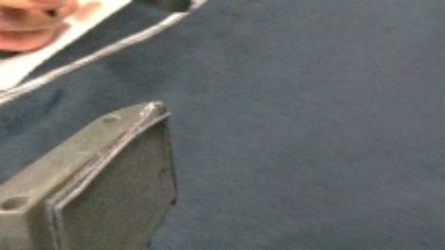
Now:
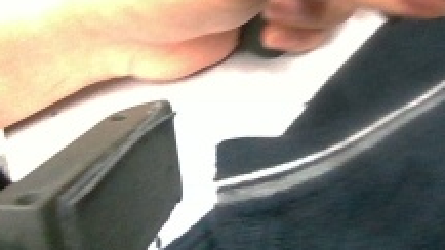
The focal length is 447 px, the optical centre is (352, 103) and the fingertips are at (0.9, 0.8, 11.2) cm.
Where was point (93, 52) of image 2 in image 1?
out of view
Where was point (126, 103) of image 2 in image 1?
out of view
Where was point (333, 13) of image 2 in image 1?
[35, 17]
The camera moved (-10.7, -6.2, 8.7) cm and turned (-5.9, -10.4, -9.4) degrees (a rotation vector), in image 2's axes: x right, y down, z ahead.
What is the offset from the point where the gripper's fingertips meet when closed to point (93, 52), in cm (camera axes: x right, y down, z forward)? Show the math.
Same point in image 1: out of view, so can't triangulate
Estimated depth ≈ 15.6 cm
Right of the camera ≈ -9.2 cm
Down from the camera ≈ -1.8 cm
From the fingertips = (right, down, depth) − fingertips = (-9.2, -1.8, 15.6) − (0.9, 0.8, 11.2) = (-10.1, -2.6, 4.4) cm
Would the fingertips close on that exact spot? no
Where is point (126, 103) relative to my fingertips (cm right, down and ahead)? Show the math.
Same point in image 1: out of view, so can't triangulate
Estimated depth ≈ 18.6 cm
Right of the camera = (x − centre x) × depth ÷ focal length = (126 − 352) × 18.6 ÷ 447 = -9.4 cm
Down from the camera = (y − centre y) × depth ÷ focal length = (103 − 103) × 18.6 ÷ 447 = 0.0 cm
From the fingertips = (right, down, depth) − fingertips = (-9.4, 0.0, 18.6) − (0.9, 0.8, 11.2) = (-10.3, -0.8, 7.4) cm
Would the fingertips close on that exact spot? no
